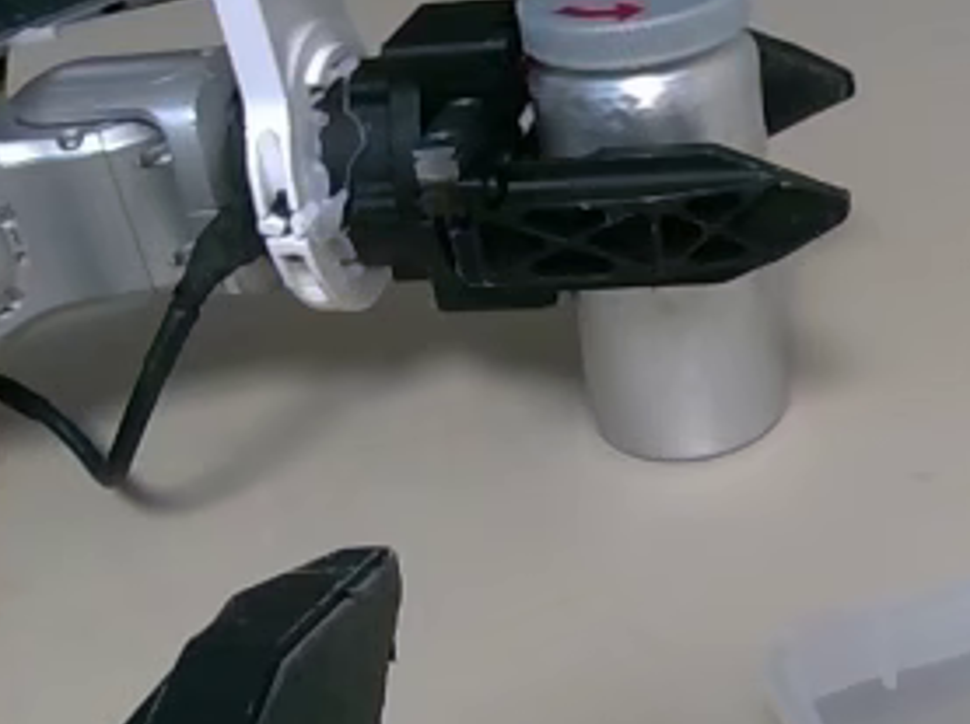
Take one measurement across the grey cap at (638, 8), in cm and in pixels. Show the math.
Real span ≈ 4.8 cm
Opposite edges: (520, 8), (747, 8)
Apparent span = 747 - 520 = 227 px
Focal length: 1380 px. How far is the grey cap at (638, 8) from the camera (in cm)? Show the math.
Depth = focal length · real span / apparent span = 1380 · 4.8 / 227 = 29.2 cm
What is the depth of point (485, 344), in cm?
40.1
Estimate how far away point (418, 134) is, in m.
0.293
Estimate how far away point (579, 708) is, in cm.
27.8
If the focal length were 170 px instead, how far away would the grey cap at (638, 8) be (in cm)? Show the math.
Depth = focal length · real span / apparent span = 170 · 4.8 / 227 = 3.6 cm
